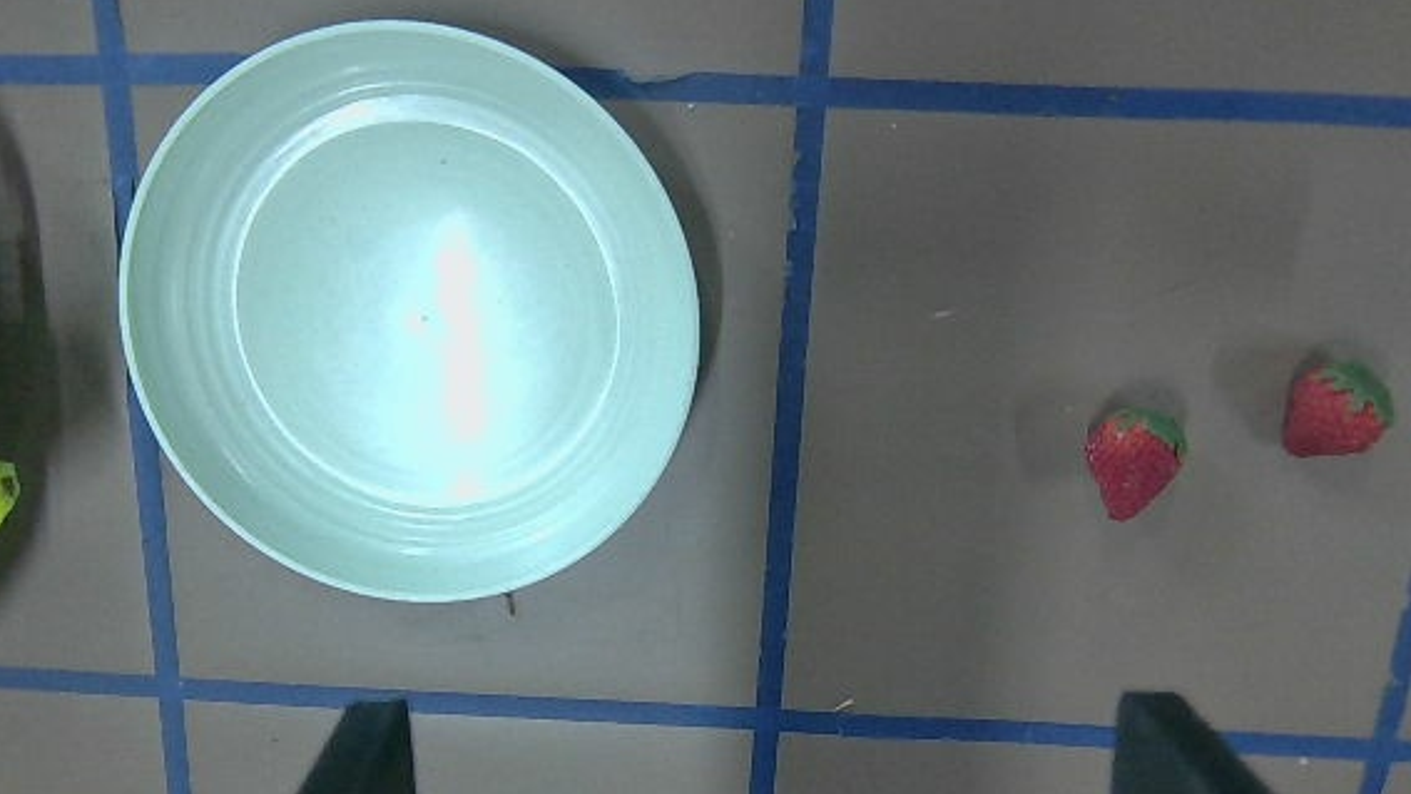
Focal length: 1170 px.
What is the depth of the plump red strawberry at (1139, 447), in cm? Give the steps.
Physical size ≈ 3.3 cm
Edges: (1098, 489), (1168, 419)
Size in pixels = √((1168 - 1098)² + (489 - 419)²) = 99 px
Distance = focal length × physical size / size in pixels = 1170 × 3.3 / 99 = 39.0 cm
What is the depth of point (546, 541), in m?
0.421
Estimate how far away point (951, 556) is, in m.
0.437
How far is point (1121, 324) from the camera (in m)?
0.409
